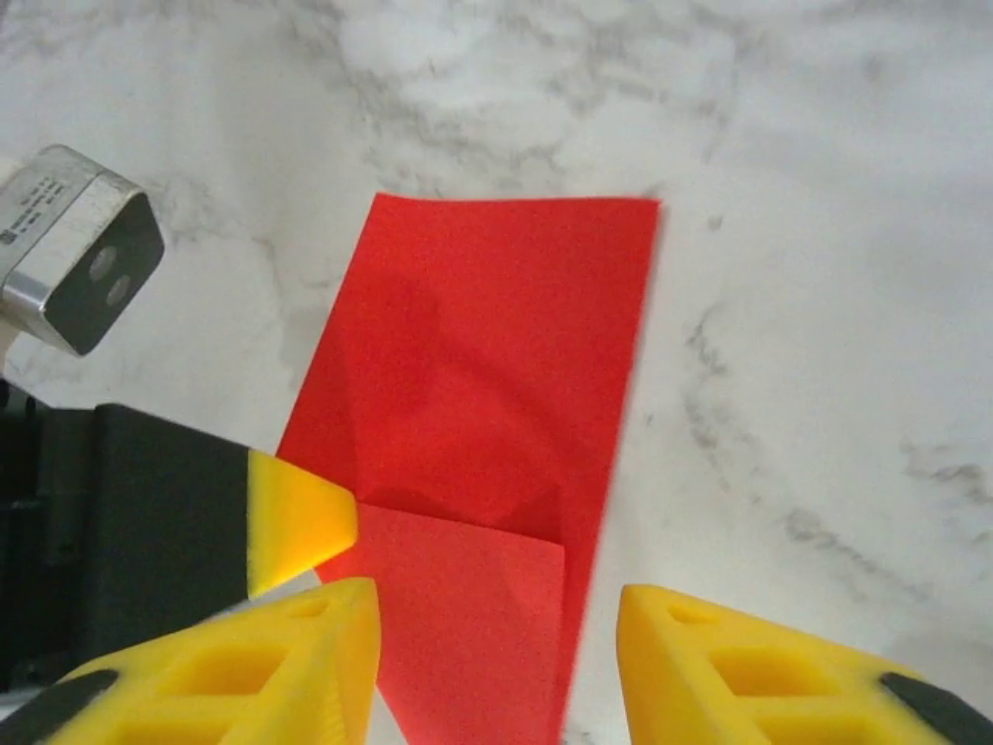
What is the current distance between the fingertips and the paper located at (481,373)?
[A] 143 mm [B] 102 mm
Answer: B
